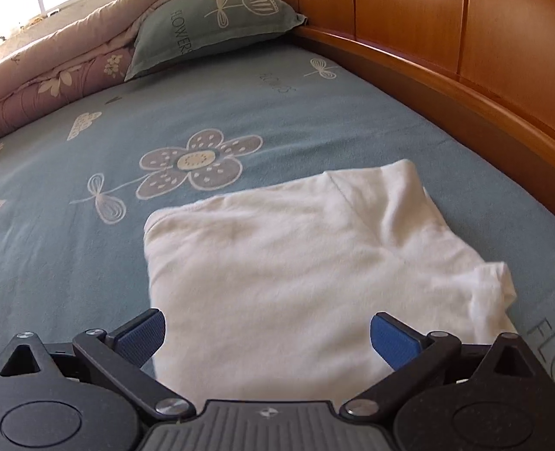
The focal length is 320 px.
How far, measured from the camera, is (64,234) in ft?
0.98

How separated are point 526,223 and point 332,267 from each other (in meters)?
0.20

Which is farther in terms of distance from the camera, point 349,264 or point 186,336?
point 349,264

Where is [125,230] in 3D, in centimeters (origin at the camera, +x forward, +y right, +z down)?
(28.9, -14.7, 0.4)

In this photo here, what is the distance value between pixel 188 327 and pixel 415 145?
307mm

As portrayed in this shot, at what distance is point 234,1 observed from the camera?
634mm

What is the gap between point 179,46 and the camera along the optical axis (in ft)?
2.08

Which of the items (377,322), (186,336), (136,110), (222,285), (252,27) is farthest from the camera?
(252,27)

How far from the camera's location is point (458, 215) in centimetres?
24.9

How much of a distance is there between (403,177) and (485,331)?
133 mm

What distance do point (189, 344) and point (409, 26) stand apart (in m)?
0.47

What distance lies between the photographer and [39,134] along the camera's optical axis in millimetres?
575

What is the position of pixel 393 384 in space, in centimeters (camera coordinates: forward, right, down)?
(6.4, 2.7, 3.6)

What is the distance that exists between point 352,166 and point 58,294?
309 mm

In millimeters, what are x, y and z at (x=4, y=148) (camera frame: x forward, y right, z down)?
(587, -696, -207)

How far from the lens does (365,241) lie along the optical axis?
196 mm

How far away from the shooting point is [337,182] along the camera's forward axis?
244mm

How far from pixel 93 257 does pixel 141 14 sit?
0.77 metres

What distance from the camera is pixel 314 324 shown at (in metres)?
0.16

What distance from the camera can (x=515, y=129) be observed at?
251mm

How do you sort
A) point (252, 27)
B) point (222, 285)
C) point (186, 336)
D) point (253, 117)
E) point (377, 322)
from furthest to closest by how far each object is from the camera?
1. point (252, 27)
2. point (253, 117)
3. point (222, 285)
4. point (186, 336)
5. point (377, 322)

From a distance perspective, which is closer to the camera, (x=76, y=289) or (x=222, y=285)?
(x=222, y=285)

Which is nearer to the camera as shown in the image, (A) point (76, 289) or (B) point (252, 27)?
(A) point (76, 289)
